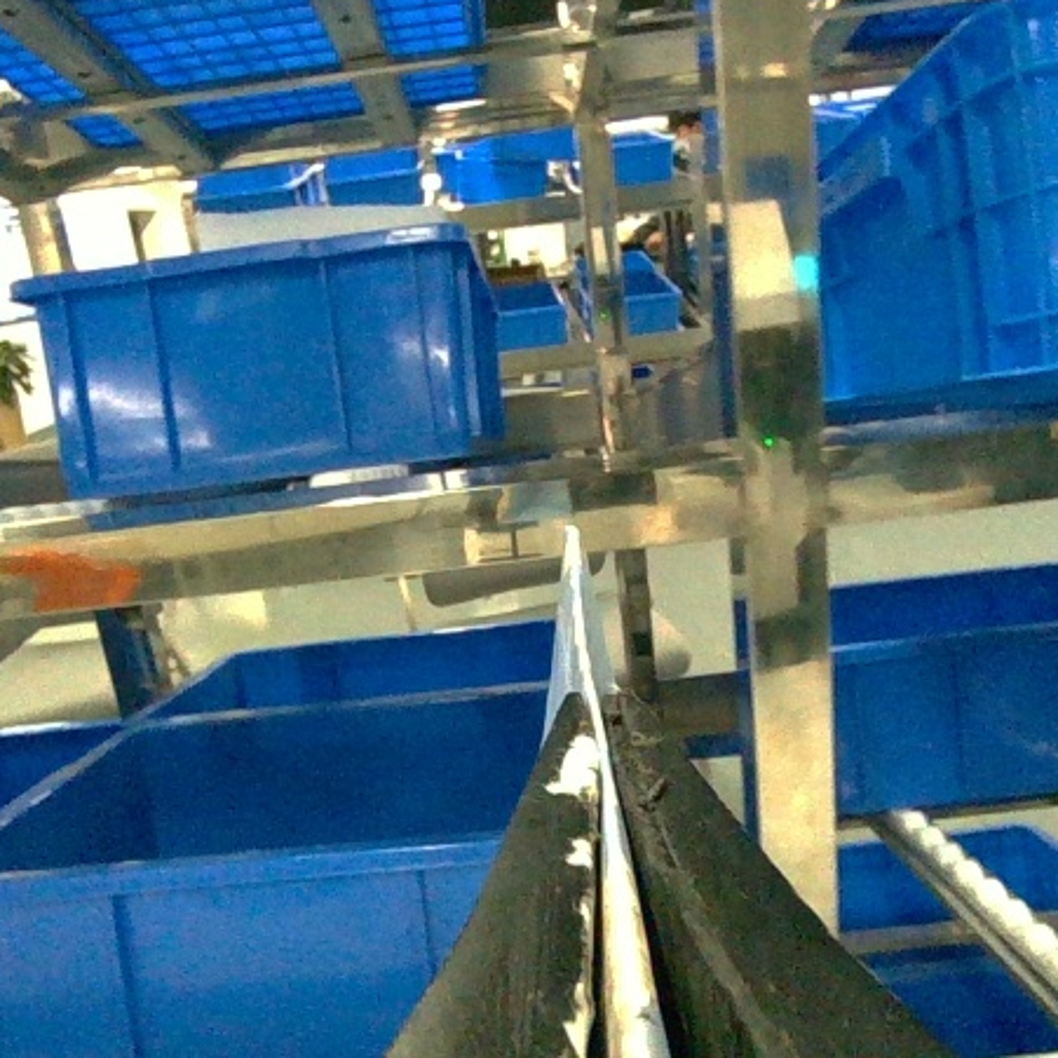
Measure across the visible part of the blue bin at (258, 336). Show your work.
Real size ≈ 17.0 cm
Endpoints: (248, 246), (274, 477)
Size in the image = √((274 - 248)² + (477 - 246)²) = 232 px
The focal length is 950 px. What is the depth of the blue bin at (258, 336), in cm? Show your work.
Distance = focal length × real size / size in the image = 950 × 17.0 / 232 = 69.6 cm
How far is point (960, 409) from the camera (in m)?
0.486
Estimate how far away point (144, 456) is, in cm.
72.4
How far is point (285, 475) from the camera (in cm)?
71.8
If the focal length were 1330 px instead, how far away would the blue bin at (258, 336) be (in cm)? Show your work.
Distance = focal length × real size / size in the image = 1330 × 17.0 / 232 = 97.5 cm
